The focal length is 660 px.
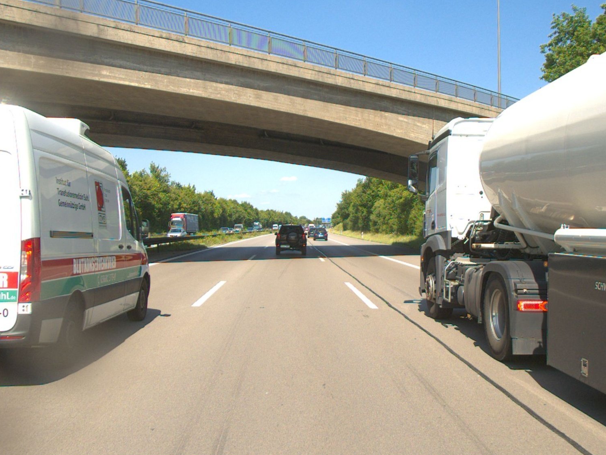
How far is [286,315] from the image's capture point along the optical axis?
11.3 meters

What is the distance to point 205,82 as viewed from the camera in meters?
25.6

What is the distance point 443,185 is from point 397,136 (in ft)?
76.2

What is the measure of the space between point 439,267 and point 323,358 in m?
4.10

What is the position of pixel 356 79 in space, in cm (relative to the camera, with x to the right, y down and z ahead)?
(260, -676, 3147)

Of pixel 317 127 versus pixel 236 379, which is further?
pixel 317 127

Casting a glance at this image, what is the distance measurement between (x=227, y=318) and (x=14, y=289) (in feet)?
18.6

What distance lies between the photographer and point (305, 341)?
349 inches

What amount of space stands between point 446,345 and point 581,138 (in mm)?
3537

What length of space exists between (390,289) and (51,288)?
11.2 meters

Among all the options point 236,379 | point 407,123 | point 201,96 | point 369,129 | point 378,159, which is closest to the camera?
point 236,379

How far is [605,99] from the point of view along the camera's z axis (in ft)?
18.7

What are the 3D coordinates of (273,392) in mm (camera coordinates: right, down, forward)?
(-280, 1478, 6179)

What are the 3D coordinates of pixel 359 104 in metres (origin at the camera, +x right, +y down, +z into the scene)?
(2.75, -5.74, 32.13)

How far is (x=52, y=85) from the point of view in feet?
75.4

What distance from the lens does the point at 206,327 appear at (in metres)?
9.95

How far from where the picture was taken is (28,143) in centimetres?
604

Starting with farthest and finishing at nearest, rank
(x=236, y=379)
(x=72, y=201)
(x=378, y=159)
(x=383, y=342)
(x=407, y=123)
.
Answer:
(x=378, y=159)
(x=407, y=123)
(x=383, y=342)
(x=72, y=201)
(x=236, y=379)

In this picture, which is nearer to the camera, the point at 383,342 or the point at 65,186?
the point at 65,186

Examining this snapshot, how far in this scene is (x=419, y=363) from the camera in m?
7.54

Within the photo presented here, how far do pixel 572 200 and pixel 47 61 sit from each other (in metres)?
19.1

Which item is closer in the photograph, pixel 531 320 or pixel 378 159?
pixel 531 320

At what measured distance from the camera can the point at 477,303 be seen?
9.38m
